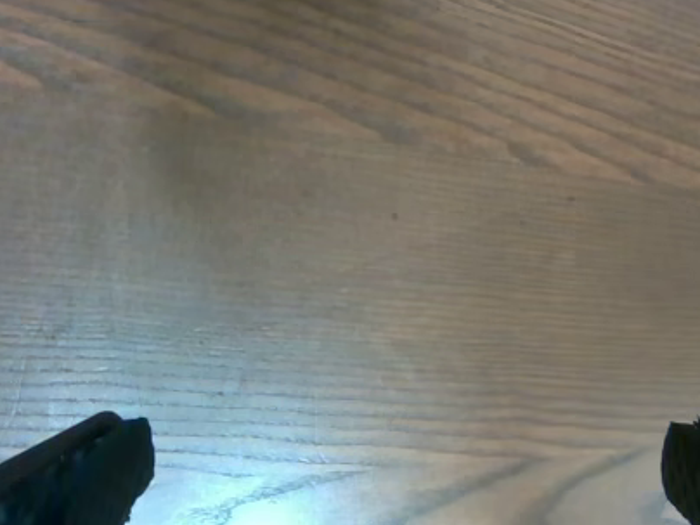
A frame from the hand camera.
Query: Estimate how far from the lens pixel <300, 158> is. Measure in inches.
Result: 11.6
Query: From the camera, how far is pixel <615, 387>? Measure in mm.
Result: 355
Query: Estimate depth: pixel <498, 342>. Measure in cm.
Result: 33.1
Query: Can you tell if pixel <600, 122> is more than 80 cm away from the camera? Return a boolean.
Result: false
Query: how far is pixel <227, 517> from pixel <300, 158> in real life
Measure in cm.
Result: 18.6
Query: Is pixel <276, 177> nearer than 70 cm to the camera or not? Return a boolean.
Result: true
